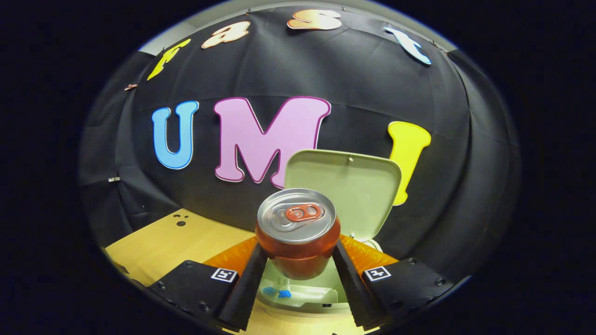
<question>How far is point (321, 70) to point (195, 156) (millimetres)?</question>
<answer>525</answer>
<question>Check whether the distance from the camera to point (294, 203) exceeds 50 mm. Write 1 for yes and 0 for no.</question>
<answer>1</answer>
<question>Which of point (321, 70) or point (355, 177) is the shorter distance from the camera?</question>
<answer>point (355, 177)</answer>
<question>Can you estimate how far point (325, 149) is from point (353, 104) (millimetres)?</question>
<answer>156</answer>
<question>Where along the depth axis is point (401, 82), counting from the camera (millimetres)?</question>
<answer>273</answer>
<question>Give me the depth of point (325, 149). Use millimetres.</question>
<answer>382</answer>
<question>Estimate the camera's range to point (353, 104). Use millimetres.</question>
<answer>328</answer>
<question>Roughly how far is point (355, 177) from point (294, 203) in the actual scene (millimetres)?</question>
<answer>138</answer>
